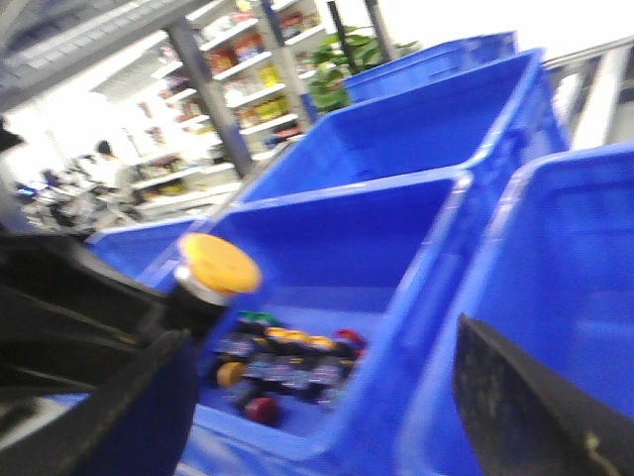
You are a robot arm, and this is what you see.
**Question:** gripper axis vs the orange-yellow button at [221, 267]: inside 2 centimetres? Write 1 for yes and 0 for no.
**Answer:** 0

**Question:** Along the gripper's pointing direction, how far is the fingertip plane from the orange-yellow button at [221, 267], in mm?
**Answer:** 94 millimetres along the approach axis.

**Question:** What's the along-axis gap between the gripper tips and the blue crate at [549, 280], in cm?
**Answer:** I'd say 29.7 centimetres.

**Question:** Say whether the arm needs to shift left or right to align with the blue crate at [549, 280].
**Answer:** The blue crate at [549, 280]? right.

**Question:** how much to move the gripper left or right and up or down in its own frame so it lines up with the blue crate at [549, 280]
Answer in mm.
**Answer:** Go 205 millimetres right and 127 millimetres down.

